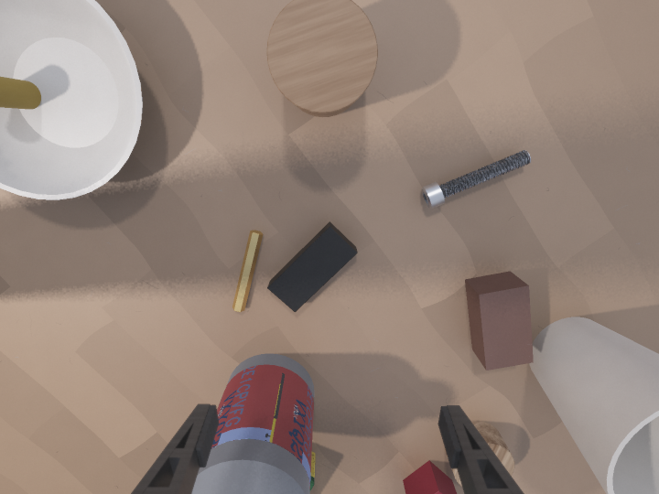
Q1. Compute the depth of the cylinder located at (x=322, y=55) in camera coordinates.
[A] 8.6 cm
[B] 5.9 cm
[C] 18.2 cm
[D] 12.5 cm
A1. [C] 18.2 cm

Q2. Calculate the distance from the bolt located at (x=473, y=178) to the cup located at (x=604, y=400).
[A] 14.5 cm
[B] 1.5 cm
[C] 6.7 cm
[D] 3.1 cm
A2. [A] 14.5 cm

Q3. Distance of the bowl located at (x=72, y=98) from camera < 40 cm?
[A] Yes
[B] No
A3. [A] Yes

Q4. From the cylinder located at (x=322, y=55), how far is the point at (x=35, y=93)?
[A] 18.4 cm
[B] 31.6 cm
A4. [A] 18.4 cm

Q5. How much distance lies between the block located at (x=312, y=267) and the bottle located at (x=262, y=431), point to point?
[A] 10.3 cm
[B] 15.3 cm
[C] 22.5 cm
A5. [A] 10.3 cm

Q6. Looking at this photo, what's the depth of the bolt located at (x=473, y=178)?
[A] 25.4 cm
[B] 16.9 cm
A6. [A] 25.4 cm

